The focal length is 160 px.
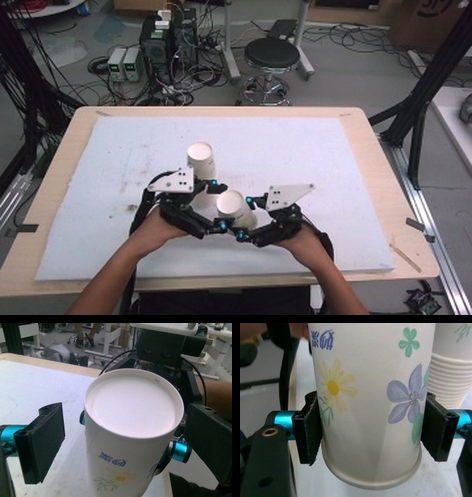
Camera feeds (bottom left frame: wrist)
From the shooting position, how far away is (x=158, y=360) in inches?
5.91

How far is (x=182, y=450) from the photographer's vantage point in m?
0.124

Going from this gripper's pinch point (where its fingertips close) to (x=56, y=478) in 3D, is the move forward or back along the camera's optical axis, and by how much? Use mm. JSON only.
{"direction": "forward", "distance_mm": 99}

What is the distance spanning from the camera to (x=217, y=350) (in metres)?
2.477

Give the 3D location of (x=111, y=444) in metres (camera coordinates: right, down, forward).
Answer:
(-0.002, 0.017, 0.079)

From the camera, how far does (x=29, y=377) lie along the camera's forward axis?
17.10 inches

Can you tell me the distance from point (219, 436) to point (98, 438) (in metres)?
0.058

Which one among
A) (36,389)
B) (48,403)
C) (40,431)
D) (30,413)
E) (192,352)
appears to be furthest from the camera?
(36,389)

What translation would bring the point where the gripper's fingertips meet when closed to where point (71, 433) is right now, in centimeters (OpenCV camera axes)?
(-8.8, 3.7, 17.3)

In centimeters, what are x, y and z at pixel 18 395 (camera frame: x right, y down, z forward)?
(-22.9, -3.5, 35.7)

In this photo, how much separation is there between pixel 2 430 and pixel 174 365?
0.472 ft

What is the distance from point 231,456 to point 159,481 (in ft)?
0.629

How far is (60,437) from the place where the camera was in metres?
0.095

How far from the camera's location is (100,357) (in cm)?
248.7

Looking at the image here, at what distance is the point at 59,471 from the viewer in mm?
221

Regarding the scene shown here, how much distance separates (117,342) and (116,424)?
3.361 m

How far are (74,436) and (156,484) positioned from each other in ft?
0.514

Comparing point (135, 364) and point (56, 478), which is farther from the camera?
point (56, 478)

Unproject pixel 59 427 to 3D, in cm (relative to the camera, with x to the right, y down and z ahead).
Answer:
(-3.4, 1.1, 9.4)

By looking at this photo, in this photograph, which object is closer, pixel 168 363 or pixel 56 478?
pixel 168 363

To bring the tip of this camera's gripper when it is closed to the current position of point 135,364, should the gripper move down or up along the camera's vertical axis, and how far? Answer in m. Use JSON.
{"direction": "up", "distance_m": 0.054}

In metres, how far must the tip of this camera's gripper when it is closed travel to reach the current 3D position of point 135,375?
0.031

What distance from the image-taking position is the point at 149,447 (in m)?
0.079

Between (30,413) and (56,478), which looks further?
(30,413)

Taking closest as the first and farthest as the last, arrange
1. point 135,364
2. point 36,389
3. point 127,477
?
1. point 127,477
2. point 135,364
3. point 36,389

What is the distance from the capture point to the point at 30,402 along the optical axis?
342 mm

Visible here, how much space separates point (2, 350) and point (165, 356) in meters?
2.369
